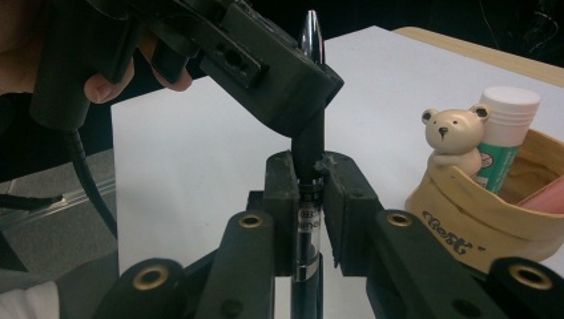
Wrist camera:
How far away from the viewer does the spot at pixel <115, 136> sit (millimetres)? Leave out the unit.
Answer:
360
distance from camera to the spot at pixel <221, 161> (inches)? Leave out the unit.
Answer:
11.9
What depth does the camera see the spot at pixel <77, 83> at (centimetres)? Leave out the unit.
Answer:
14.1
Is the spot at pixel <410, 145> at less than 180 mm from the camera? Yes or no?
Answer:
no
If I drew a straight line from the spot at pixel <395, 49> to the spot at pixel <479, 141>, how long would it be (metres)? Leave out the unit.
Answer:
0.366
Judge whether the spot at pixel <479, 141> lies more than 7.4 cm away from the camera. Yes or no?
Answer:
yes
